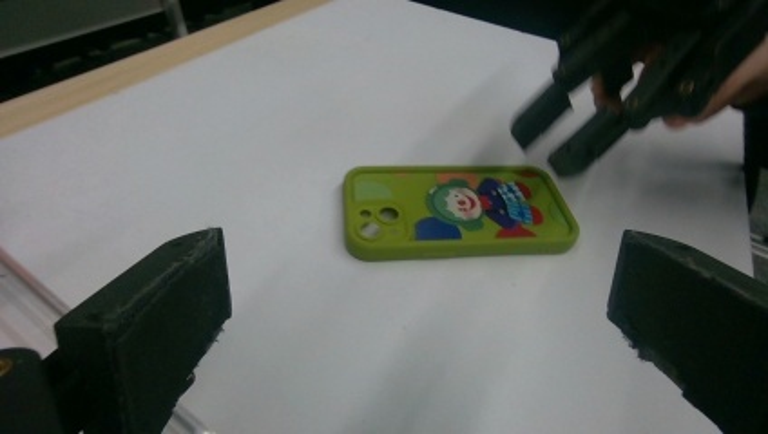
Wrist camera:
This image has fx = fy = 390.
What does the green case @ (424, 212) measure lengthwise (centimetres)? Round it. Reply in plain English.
The estimate for the length of the green case @ (424, 212) is 15 cm.
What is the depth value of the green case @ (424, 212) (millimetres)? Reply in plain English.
The green case @ (424, 212) sits 256 mm from the camera.
